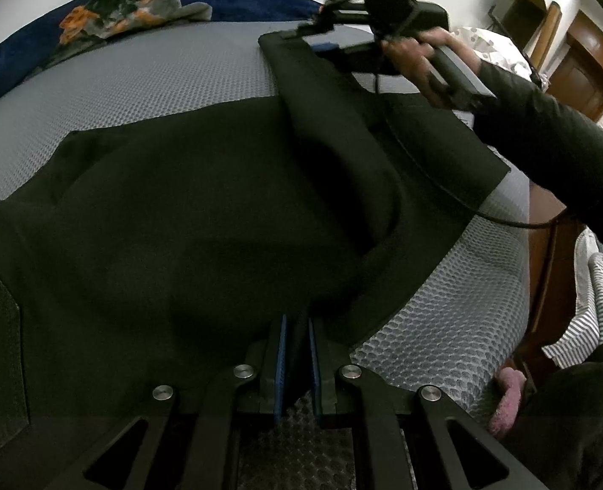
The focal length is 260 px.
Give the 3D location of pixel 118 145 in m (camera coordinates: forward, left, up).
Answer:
(0.149, 0.135, 0.075)

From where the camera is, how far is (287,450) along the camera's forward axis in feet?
0.291

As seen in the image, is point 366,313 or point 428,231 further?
point 428,231

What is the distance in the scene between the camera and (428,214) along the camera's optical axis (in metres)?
0.194

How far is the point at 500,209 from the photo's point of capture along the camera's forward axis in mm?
235

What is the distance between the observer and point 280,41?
0.263 m

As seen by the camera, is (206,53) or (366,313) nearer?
(366,313)

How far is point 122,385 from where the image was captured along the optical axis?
3.46 inches

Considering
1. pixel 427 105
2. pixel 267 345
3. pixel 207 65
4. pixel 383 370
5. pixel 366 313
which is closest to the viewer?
pixel 267 345

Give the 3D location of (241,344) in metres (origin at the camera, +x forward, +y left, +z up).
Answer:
(0.114, 0.028, -0.047)

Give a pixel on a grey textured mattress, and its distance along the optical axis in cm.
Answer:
(158, 79), 20.5 cm

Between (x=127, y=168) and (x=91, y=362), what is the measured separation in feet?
0.390

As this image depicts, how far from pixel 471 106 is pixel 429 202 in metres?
0.099

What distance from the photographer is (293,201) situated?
0.159m

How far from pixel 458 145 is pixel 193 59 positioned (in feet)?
1.140

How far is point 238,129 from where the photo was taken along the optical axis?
0.575ft

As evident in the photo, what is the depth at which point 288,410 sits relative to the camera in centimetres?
10.2

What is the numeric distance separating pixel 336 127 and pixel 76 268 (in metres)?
0.189
